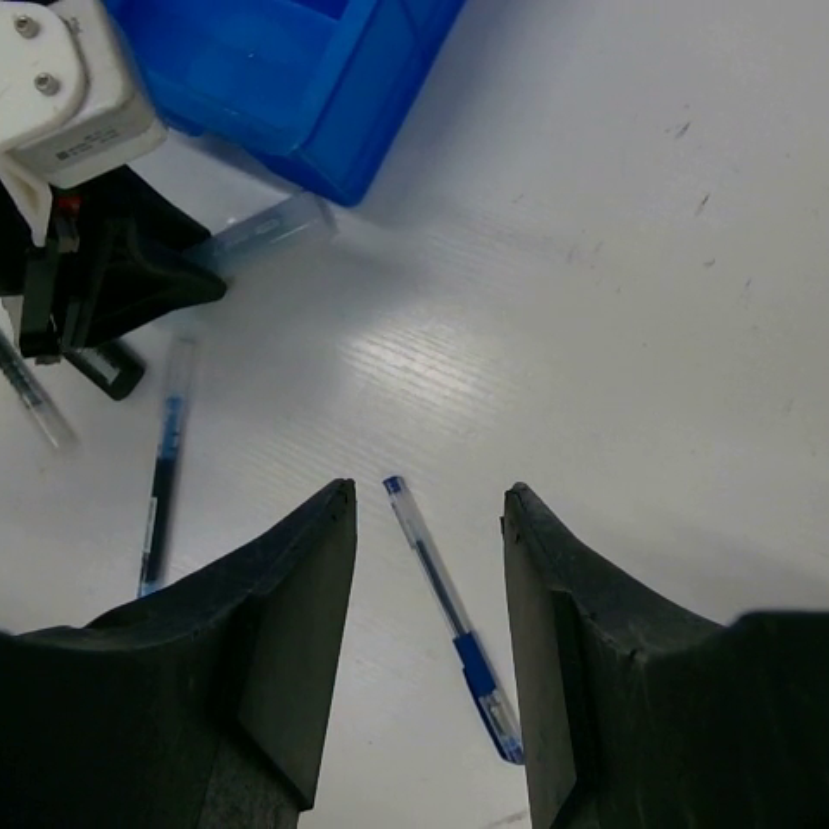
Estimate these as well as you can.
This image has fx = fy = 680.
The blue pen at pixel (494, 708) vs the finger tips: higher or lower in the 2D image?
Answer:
Lower
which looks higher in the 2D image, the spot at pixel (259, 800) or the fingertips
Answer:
The fingertips
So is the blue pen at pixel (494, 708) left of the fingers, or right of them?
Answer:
Right
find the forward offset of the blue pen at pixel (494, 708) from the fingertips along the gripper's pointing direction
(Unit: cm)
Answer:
1.9 centimetres
